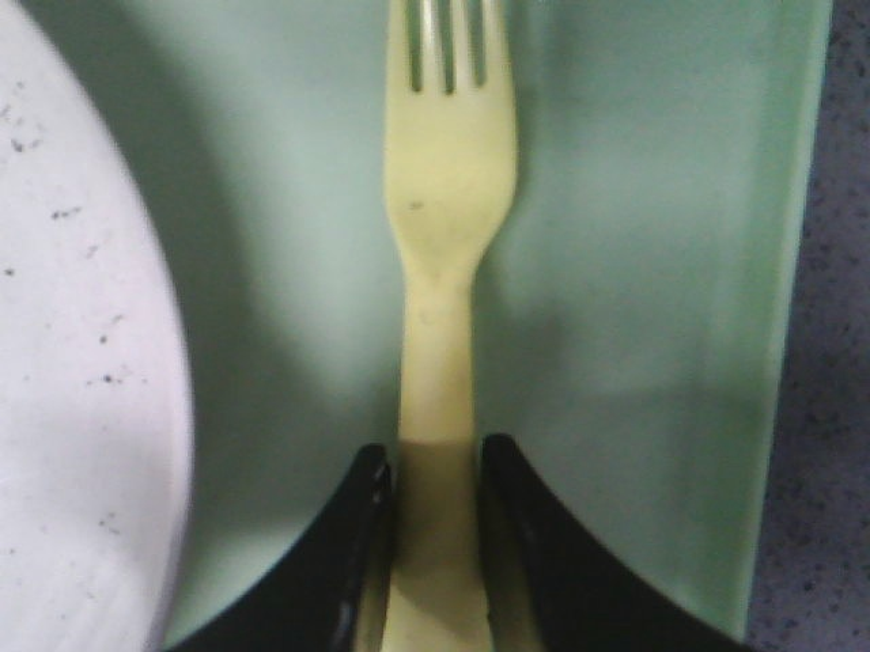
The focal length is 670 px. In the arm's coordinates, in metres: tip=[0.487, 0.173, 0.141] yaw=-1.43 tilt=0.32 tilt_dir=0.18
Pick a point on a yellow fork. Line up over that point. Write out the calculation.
Yellow fork: at (441, 260)
Spot straight below the gripper: (448, 494)
Offset right in the image ≈ 0.000 m
Offset up in the image ≈ 0.041 m
Image right, in the arm's axes = (cos(yaw), sin(yaw)) = (cos(-1.43), sin(-1.43)) = (0.140, -0.990)
Image up, in the arm's axes = (-sin(yaw), cos(yaw)) = (0.990, 0.140)
Move = offset right × image right + offset up × image up = 0.000 × (0.140, -0.990) + 0.041 × (0.990, 0.140) = (0.041, 0.006) m
Target = tip + move = (0.487, 0.173) + (0.041, 0.006) = (0.528, 0.179) m
Length of the move = √(0.041² + 0.006²) = 0.041 m
Already lined up (within 0.02 m)? 0.041 ≥ 0.02, so no
